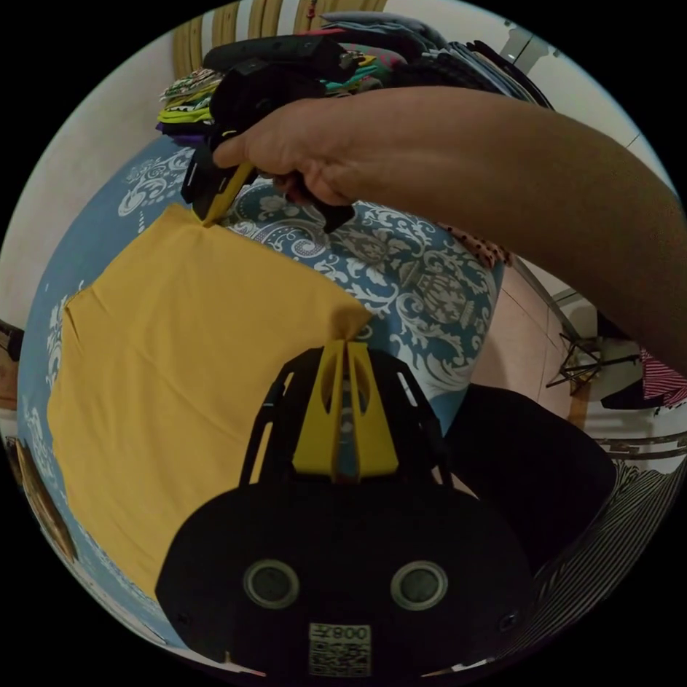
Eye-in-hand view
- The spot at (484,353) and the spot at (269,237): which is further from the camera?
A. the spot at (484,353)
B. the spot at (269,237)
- A.
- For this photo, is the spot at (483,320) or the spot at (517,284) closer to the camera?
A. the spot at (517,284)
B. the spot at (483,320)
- B.
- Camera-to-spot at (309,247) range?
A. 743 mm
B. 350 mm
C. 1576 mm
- B.
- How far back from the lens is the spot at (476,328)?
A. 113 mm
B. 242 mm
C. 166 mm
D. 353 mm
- D.
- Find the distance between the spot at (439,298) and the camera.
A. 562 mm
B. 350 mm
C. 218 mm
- B.
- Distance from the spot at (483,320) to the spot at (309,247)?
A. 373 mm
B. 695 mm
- A.
